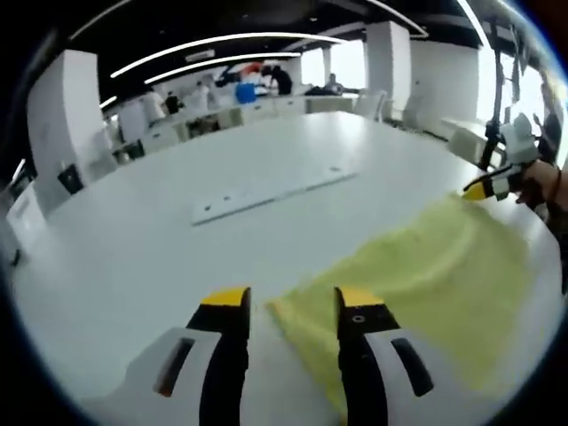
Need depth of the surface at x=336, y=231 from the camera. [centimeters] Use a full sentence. The range from the camera to the surface at x=336, y=231 is 21.3 centimeters.
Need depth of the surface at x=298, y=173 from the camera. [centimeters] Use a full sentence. The range from the camera to the surface at x=298, y=173 is 33.1 centimeters.
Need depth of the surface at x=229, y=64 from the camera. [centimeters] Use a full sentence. The range from the camera to the surface at x=229, y=64 is 442.6 centimeters.
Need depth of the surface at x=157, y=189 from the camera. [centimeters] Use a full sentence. The range from the camera to the surface at x=157, y=189 is 33.7 centimeters.
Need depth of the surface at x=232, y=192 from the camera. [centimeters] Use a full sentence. The range from the camera to the surface at x=232, y=192 is 29.6 centimeters.
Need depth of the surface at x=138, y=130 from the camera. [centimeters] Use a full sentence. The range from the camera to the surface at x=138, y=130 is 135.5 centimeters.
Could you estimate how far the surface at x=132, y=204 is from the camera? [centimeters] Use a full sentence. In camera coordinates, the surface at x=132, y=204 has a depth of 29.7 centimeters.
